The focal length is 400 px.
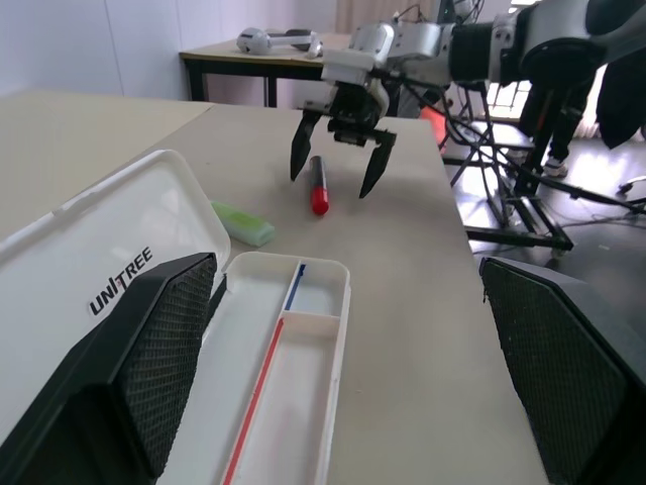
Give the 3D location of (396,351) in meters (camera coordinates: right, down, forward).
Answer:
(0.045, 0.066, 0.243)

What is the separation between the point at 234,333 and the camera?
0.239 metres

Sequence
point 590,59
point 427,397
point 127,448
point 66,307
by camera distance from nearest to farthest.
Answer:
point 127,448, point 66,307, point 427,397, point 590,59

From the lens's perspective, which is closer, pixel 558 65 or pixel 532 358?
pixel 532 358

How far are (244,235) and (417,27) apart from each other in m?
0.261

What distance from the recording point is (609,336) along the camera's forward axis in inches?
2.42

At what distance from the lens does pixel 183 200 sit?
243 millimetres

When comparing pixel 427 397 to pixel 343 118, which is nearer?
pixel 427 397

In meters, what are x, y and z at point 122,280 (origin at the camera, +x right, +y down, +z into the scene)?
(-0.093, 0.017, 0.183)

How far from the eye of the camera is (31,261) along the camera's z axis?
0.487ft

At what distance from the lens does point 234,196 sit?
425 mm

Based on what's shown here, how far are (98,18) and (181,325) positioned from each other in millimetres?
1059

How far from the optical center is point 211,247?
0.851ft

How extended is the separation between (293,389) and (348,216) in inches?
8.62

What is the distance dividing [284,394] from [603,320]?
0.542 feet

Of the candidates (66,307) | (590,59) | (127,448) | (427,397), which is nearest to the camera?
(127,448)

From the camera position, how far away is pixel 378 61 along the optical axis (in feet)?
1.239

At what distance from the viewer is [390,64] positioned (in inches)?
15.42

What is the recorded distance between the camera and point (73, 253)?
0.534 ft

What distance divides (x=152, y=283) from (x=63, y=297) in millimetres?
105

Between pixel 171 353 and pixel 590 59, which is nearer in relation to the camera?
pixel 171 353

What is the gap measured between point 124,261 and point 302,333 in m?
0.108

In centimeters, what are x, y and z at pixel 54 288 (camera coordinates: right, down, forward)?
(-10.3, 1.7, 15.0)
